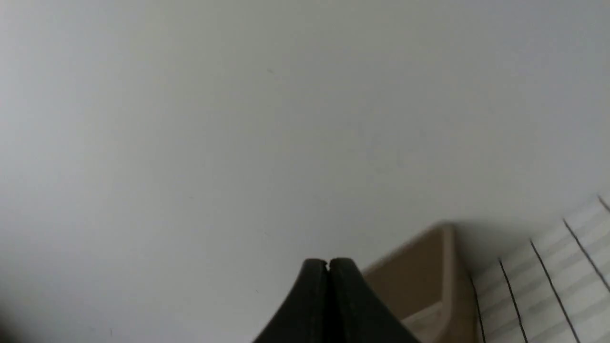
what depth is the point at (227, 137) at
Report lengths in inches.

25.8

In this image, which is closer: the point at (372, 184) or the point at (101, 264)?

point at (372, 184)

Let me know the depth of the point at (590, 267). Report lengths in inches.

18.4

Give me the range from the camera to the point at (422, 36). Report lengths in inches.

20.8

Length of the straight line joining the point at (227, 137) and the point at (590, 267)? Report lengths in inches.

19.5

Please report the distance between the lens and the point at (50, 211). Report lengths in inches.

32.0

How far into the scene is the point at (65, 186), counting from the camera? Report lengths in inches.

30.5

